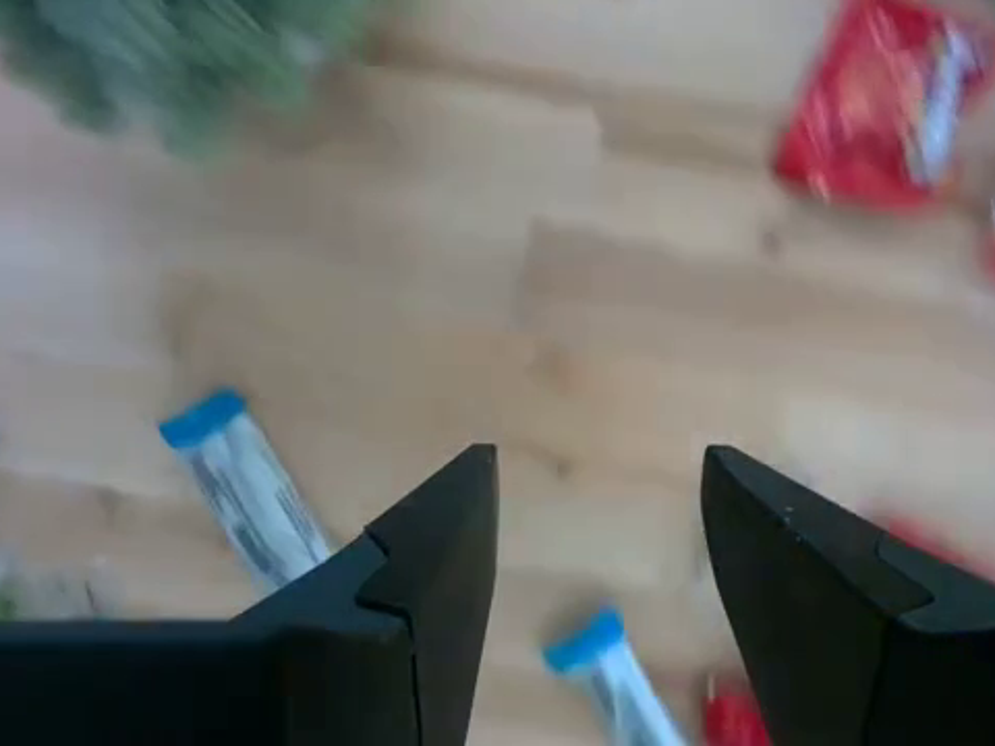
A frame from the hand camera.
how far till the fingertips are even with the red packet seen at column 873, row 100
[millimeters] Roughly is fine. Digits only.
172
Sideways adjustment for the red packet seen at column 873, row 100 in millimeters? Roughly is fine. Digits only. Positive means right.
+108
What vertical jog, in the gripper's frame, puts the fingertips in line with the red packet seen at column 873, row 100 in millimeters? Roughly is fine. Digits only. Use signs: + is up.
+62
